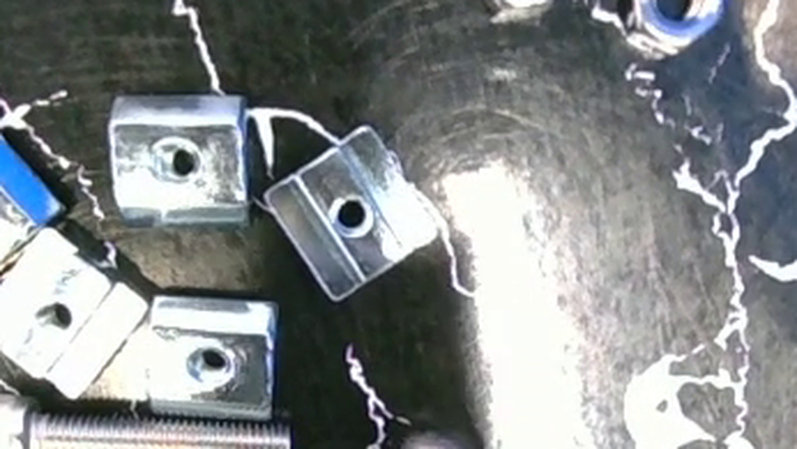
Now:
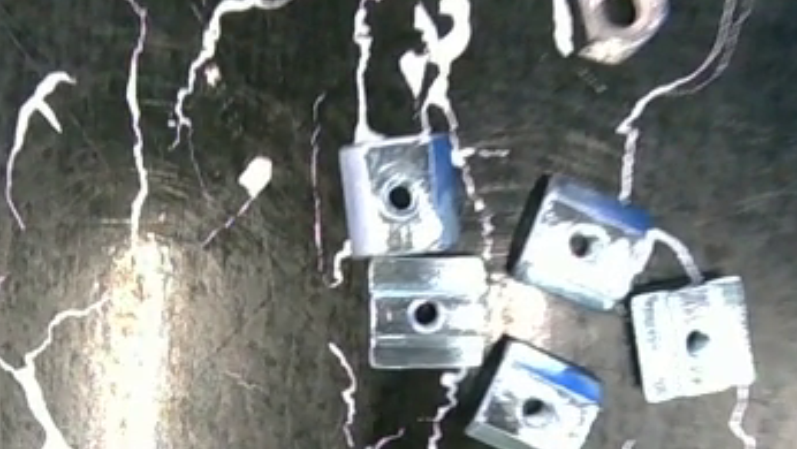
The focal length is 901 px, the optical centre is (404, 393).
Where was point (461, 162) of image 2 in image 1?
[21, 123]
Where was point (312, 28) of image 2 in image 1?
out of view
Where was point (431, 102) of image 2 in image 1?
out of view
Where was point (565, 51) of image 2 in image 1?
out of view
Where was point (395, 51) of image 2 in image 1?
out of view
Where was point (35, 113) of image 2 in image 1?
out of view
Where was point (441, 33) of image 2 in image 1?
out of view
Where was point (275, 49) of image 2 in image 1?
out of view
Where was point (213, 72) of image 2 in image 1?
out of view
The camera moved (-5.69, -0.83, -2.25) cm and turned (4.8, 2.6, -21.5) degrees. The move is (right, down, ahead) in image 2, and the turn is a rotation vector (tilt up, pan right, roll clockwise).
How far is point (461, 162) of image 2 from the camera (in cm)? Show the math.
Same point in image 1: (21, 123)
Lens distortion: small
Without the rotation = (21, 123) rotated by (-4.8, -2.6, 21.5) degrees = (96, 71)
Disparity in x = 96 - 461 = -365 px
Pixels from centre = 96 - 404 = -308 px
Depth = (focal length · move right - pixels from centre · move ahead) / disparity = (901 · (-5.69) - (-308) · (-2.25)) / (-365) = (-5126.69 - 693) / (-365) = -5819.69 / (-365) = 15.9 cm
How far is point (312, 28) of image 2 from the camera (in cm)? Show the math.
Same point in image 1: out of view, so can't triangulate
Estimated depth ≈ 15.4 cm
